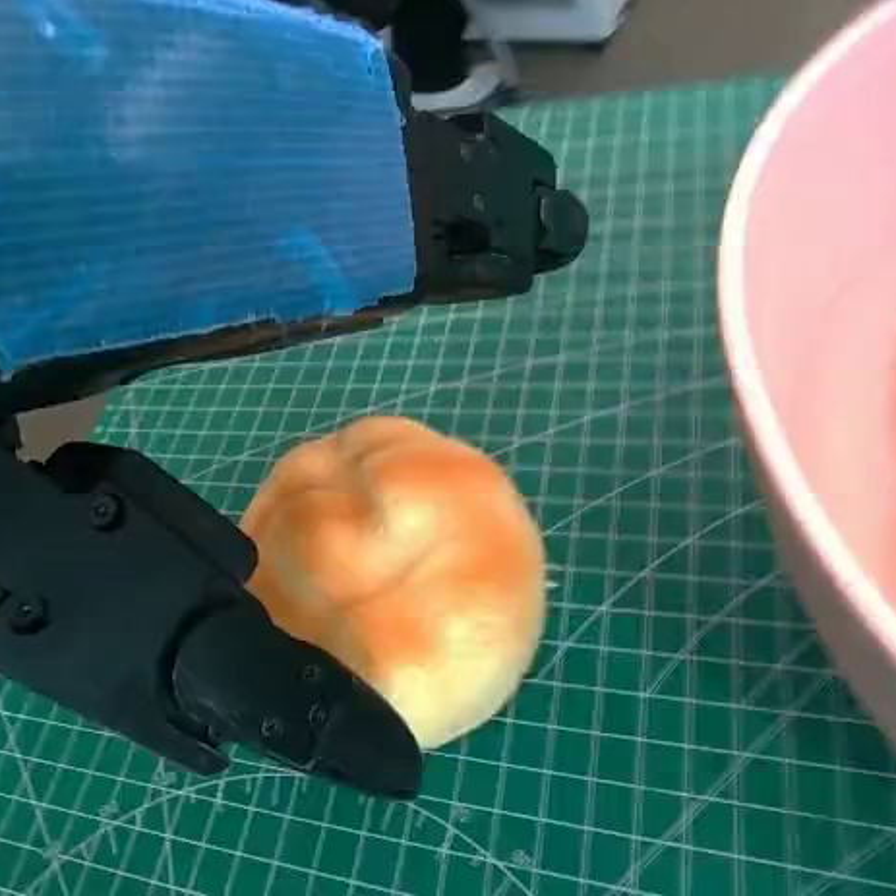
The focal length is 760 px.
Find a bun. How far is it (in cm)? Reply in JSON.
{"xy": [399, 542], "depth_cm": 15.4}
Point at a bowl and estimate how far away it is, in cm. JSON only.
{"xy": [875, 248], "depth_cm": 15.1}
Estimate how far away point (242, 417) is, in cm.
25.6
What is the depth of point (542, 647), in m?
0.182
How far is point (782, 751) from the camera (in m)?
0.155
